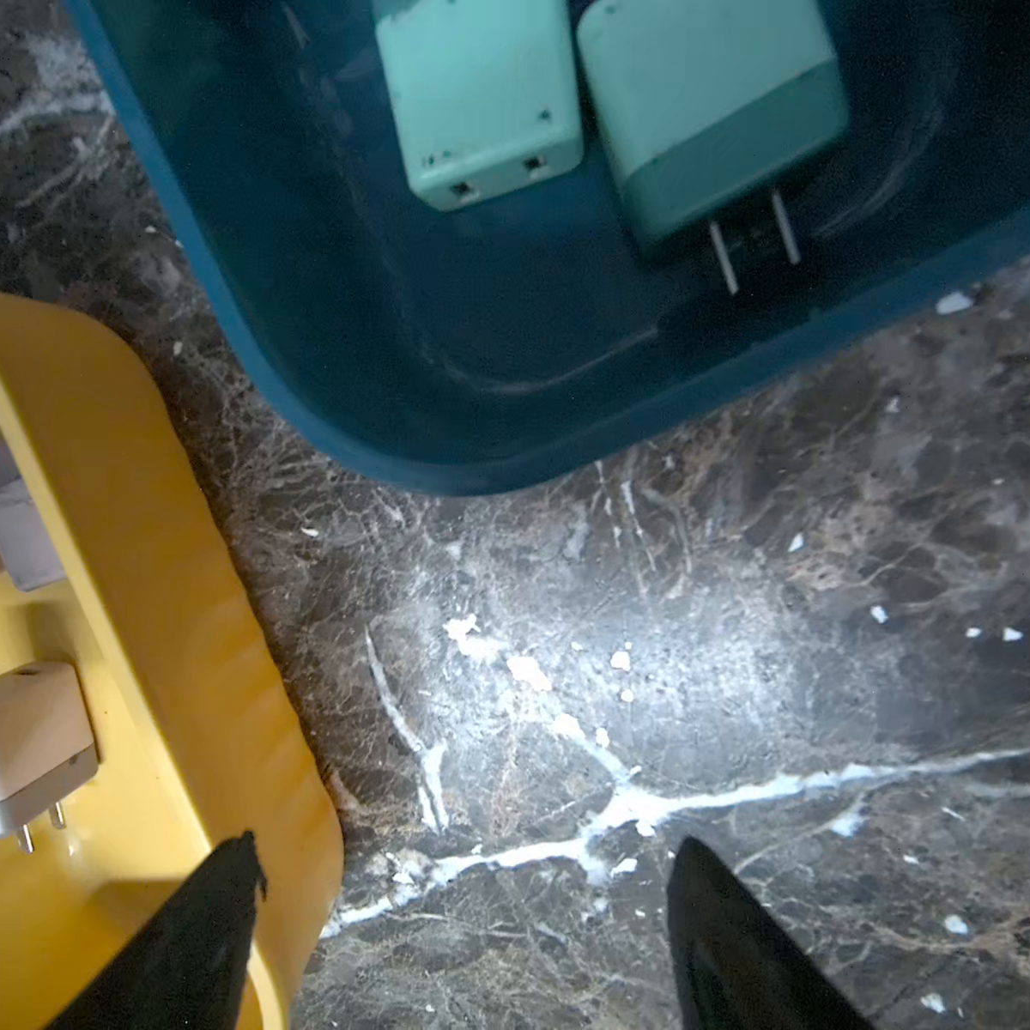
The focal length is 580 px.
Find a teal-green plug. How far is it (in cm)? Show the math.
Pixel: (479, 58)
Opposite edges: (392, 108), (576, 82)
Size in the image = √((576 − 392)² + (108 − 82)²) = 186 px
Physical size ≈ 4.0 cm
Distance from the camera = focal length × physical size / size in the image = 580 × 4.0 / 186 = 12.5 cm
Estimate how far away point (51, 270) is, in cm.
19.6
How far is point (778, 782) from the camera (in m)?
0.169
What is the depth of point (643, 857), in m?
0.185
